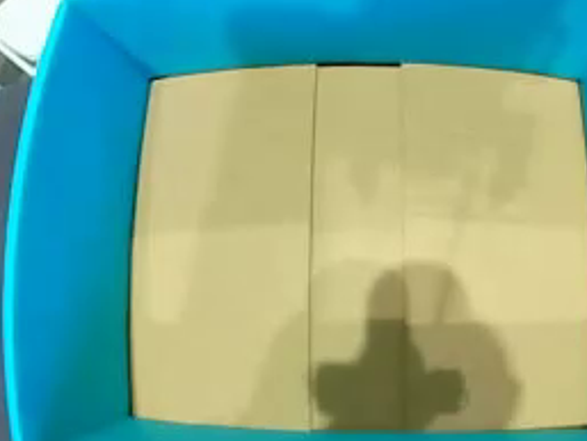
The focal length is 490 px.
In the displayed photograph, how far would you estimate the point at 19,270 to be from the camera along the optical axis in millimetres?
244

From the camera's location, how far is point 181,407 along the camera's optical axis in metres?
0.340

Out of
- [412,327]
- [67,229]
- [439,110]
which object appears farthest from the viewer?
[439,110]

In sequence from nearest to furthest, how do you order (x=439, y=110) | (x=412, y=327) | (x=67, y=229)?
(x=67, y=229) < (x=412, y=327) < (x=439, y=110)

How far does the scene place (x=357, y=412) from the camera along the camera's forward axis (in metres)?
0.317

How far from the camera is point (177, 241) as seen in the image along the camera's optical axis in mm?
368

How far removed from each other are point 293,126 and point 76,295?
198 millimetres

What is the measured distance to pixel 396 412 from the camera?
0.312 m

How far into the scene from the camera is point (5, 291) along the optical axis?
237 millimetres

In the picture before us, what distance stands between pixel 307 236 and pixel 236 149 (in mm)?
90

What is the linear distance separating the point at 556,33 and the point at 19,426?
1.359 ft

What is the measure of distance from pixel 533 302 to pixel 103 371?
1.027 ft

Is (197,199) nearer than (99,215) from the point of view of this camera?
No

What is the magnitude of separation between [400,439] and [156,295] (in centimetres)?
21.0

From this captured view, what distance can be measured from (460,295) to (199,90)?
0.865 ft

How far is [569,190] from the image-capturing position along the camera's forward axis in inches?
12.64

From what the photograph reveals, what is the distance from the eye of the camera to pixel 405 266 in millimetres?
333

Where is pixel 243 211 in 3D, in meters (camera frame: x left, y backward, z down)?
(0.038, -0.362, -0.007)

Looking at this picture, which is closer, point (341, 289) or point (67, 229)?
point (67, 229)

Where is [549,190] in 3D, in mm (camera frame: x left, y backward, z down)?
(-187, -324, -29)

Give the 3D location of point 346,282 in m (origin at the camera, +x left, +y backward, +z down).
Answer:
(-0.037, -0.338, 0.043)

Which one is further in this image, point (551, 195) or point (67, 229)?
point (551, 195)

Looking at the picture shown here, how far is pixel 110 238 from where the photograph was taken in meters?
0.346
